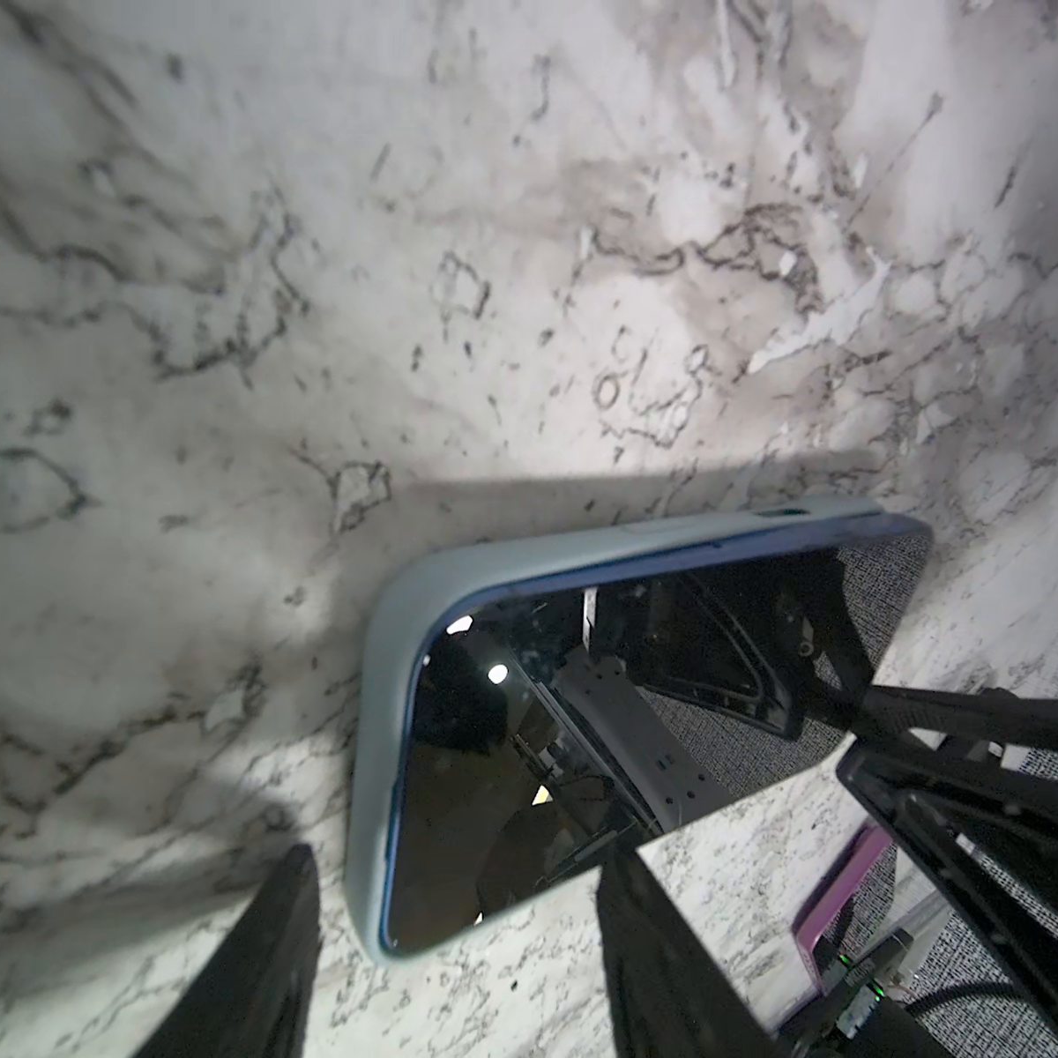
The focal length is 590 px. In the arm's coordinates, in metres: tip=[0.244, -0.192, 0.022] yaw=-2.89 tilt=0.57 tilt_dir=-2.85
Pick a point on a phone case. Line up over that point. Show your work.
Phone case: at (376, 733)
Going straight down, the gripper lands at: (434, 863)
Offset right in the picture ~ -0.006 m
Offset up in the picture ~ 0.025 m
Picture right, in the arm's axes = (cos(yaw), sin(yaw)) = (cos(-2.89), sin(-2.89)) = (-0.969, -0.249)
Picture up, in the arm's axes = (-sin(yaw), cos(yaw)) = (0.249, -0.969)
Move = offset right * picture right + offset up * picture up = -0.006 * (-0.969, -0.249) + 0.025 * (0.249, -0.969) = (0.012, -0.023) m
Goal = tip + move = (0.244, -0.192) + (0.012, -0.023) = (0.256, -0.215) m
Length of the move = sqrt(0.012**2 + (-0.023)**2) = 0.026 m
Already lined up (within 0.02 m)? 0.026 >= 0.02, so no
